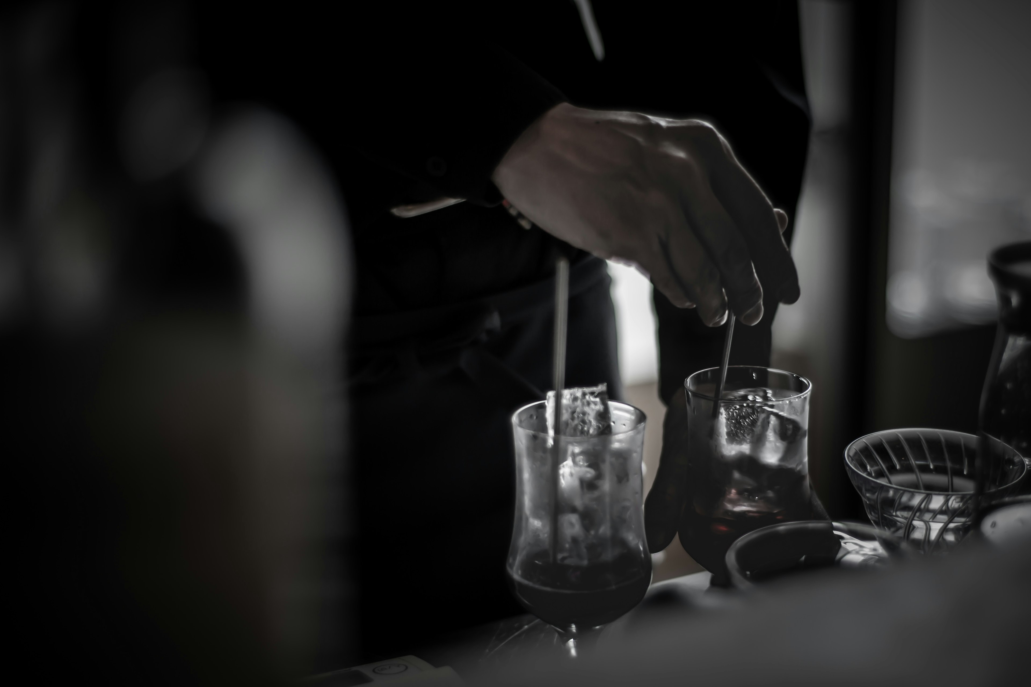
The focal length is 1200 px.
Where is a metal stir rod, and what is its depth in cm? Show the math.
Pixel: (558, 387)
Endpoints: (552, 560), (562, 258)
Size in pixels = √((562 - 552)² + (560 - 258)²) = 302 px
Real size ≈ 17.8 cm
Depth = focal length × real size / size in pixels = 1200 × 17.8 / 302 = 70.7 cm
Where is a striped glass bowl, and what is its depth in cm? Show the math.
Pixel: (927, 481)
Endpoints: (849, 477), (1018, 481)
Size in pixels = √((1018 - 849)² + (481 - 477)²) = 169 px
Real size ≈ 10.8 cm
Depth = focal length × real size / size in pixels = 1200 × 10.8 / 169 = 76.7 cm
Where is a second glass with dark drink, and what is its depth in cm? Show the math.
Pixel: (743, 458)
Endpoints: (715, 582), (766, 368)
Size in pixels = √((766 - 715)² + (582 - 368)²) = 220 px
Real size ≈ 14.0 cm
Depth = focal length × real size / size in pixels = 1200 × 14.0 / 220 = 76.4 cm
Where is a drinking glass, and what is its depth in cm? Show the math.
Pixel: (580, 520)
Endpoints: (580, 629), (608, 405)
Size in pixels = √((608 - 580)² + (629 - 405)²) = 226 px
Real size ≈ 13.3 cm
Depth = focal length × real size / size in pixels = 1200 × 13.3 / 226 = 70.6 cm
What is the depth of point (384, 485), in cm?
108.6
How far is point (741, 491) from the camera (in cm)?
76.2
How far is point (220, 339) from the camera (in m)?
0.462
